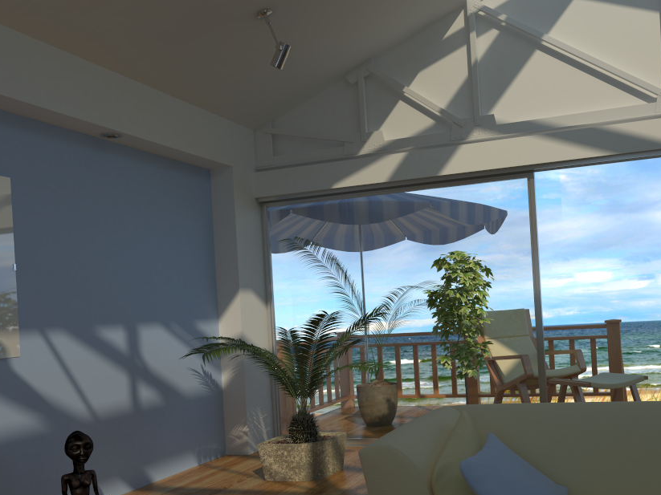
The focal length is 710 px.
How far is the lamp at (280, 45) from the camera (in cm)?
430.5
